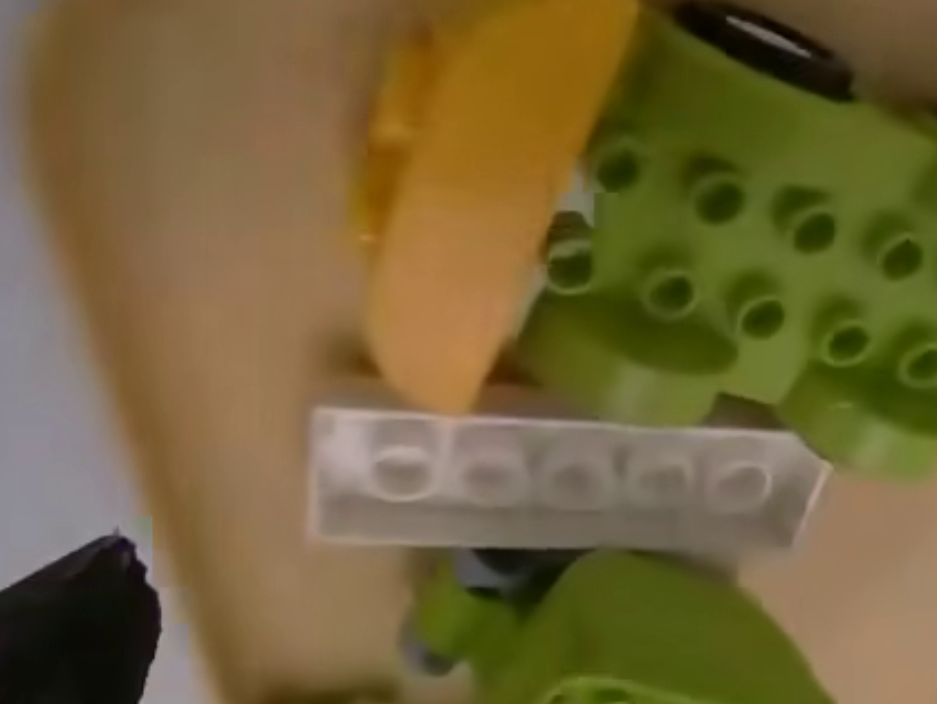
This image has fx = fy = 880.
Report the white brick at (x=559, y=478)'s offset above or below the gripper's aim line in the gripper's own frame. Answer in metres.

The gripper's vertical error to the white brick at (x=559, y=478), expressed in its own frame, is 0.033 m down.

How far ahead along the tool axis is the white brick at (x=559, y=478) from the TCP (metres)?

The fingertips would come level with the white brick at (x=559, y=478) after a forward move of 0.060 m.

